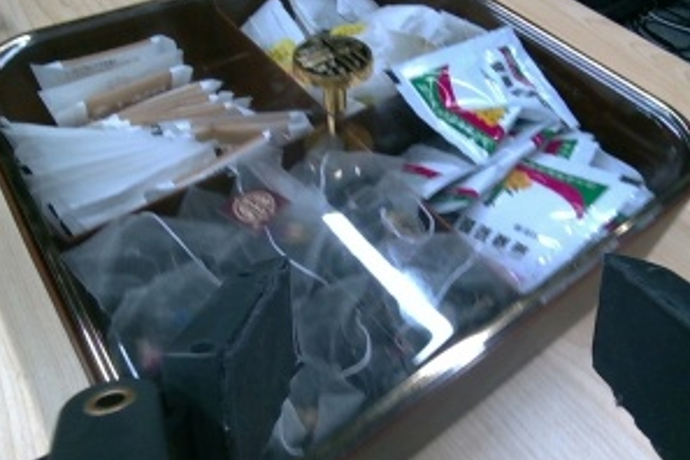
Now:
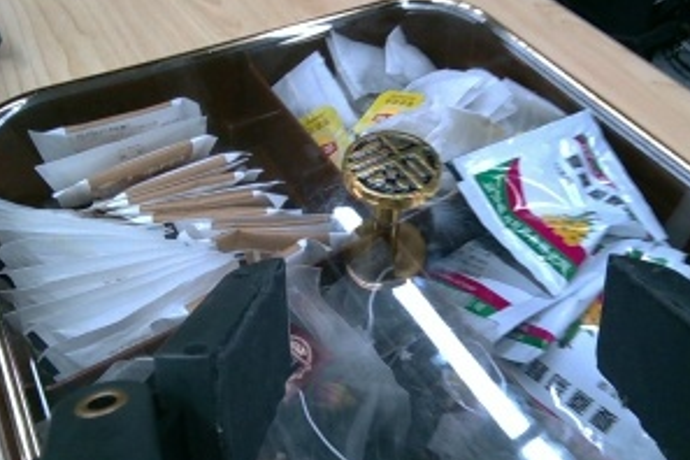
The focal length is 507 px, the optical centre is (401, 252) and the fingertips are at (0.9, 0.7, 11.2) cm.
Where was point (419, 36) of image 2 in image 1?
out of view
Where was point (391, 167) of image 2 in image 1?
[332, 59]
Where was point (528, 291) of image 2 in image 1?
[456, 164]
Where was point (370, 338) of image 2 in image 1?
[322, 193]
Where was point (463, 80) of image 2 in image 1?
[403, 10]
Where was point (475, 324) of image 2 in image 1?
[411, 184]
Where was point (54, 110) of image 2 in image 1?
[49, 49]
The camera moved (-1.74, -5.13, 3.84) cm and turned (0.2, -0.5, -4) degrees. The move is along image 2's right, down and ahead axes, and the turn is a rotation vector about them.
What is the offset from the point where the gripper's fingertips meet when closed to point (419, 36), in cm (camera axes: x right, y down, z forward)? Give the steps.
Same point in image 1: out of view, so can't triangulate
Estimated depth ≈ 28.9 cm
Right of the camera = (x - centre x) * depth / focal length = (419 - 401) * 28.9 / 507 = 1.0 cm
Down from the camera = (y - centre y) * depth / focal length = (36 - 252) * 28.9 / 507 = -12.3 cm
Offset = (right, down, depth) - fingertips = (1.0, -12.3, 28.9) - (0.9, 0.7, 11.2) = (0.1, -13.0, 17.7) cm
Between the fingers? no
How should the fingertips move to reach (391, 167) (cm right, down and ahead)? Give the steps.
Same point in image 1: (332, 59)
Lens distortion: small
With the camera's turn undone = (332, 59) rotated by (-0.2, 0.5, 4) degrees = (350, 57)
Shift in y = 57 - 167 = -110 px
Pixels from centre = 57 - 252 = -195 px
Depth = (focal length * move down - pixels from centre * move ahead) / shift = (507 * (-5.13) - (-195) * 3.84) / (-110) = (-2600.91 - (-748.8)) / (-110) = -1852.11 / (-110) = 16.8 cm
Right of the camera = (x - centre x) * depth / focal length = (391 - 401) * 16.8 / 507 = -0.3 cm
Down from the camera = (y - centre y) * depth / focal length = (167 - 252) * 16.8 / 507 = -2.8 cm
Offset = (right, down, depth) - fingertips = (-0.3, -2.8, 16.8) - (0.9, 0.7, 11.2) = (-1.2, -3.5, 5.6) cm
Between the fingers? no
